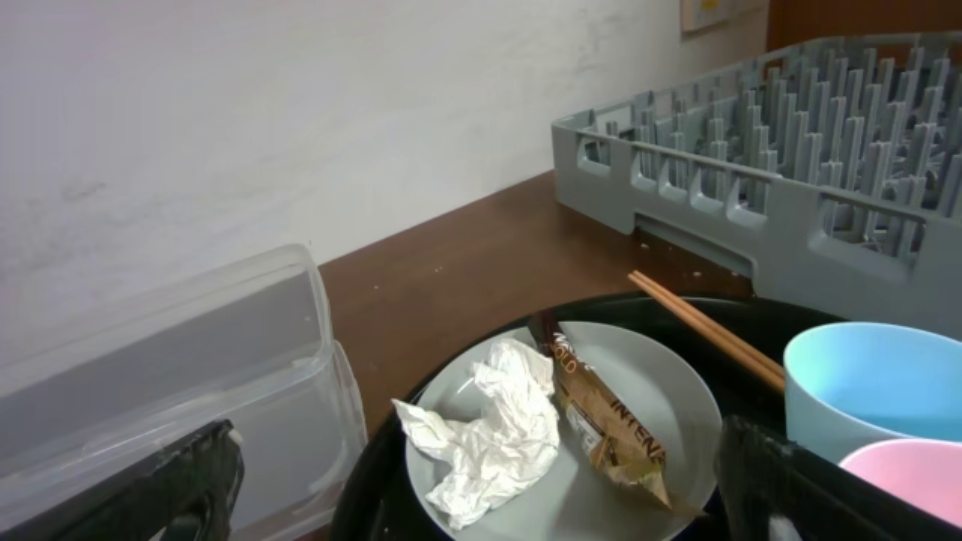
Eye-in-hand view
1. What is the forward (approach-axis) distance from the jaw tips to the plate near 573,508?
approx. 11.0cm
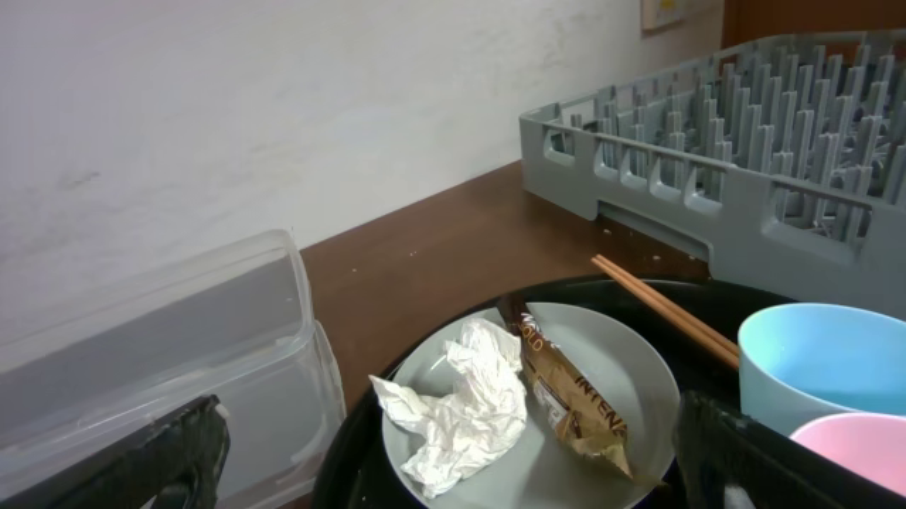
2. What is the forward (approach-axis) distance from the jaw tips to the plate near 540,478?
approx. 11.0cm
